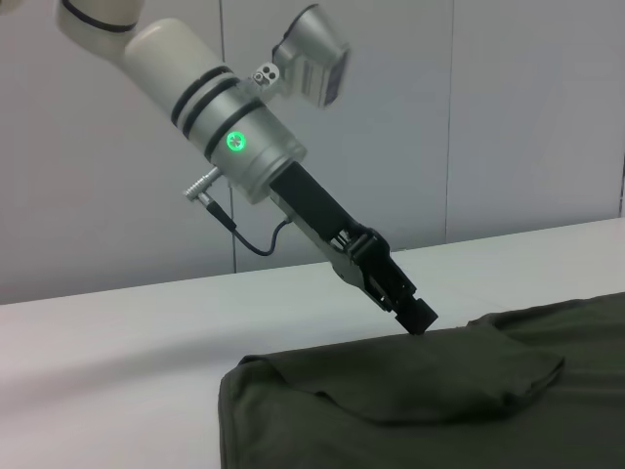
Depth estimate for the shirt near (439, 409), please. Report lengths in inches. About 17.0 inches.
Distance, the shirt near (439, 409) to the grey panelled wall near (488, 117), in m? Roughly 0.719 metres.
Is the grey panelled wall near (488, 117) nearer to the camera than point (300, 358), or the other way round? Point (300, 358), I think.
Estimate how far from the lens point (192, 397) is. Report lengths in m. 0.479 metres from the camera.
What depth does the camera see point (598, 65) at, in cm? I'd say 108.9 centimetres.
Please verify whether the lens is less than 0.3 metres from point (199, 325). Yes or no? no
